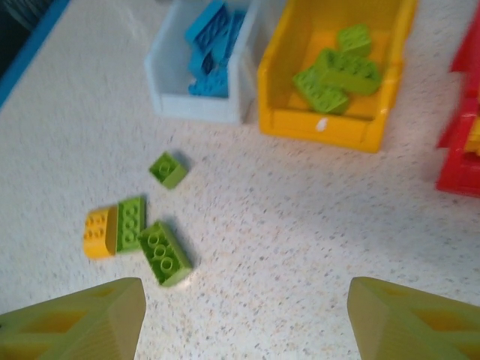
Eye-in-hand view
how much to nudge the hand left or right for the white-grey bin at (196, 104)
Roughly 53 millimeters left.
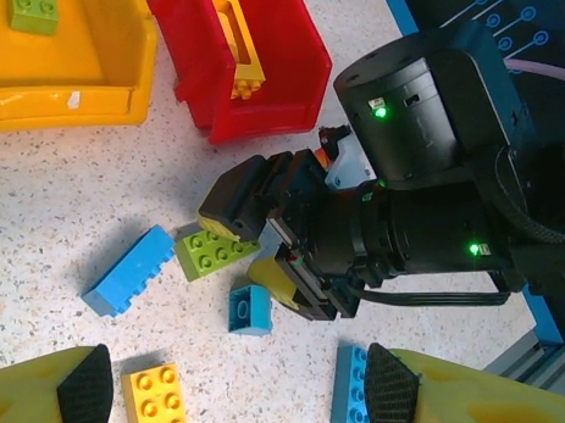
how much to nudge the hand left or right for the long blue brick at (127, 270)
Roughly 73 millimeters left.
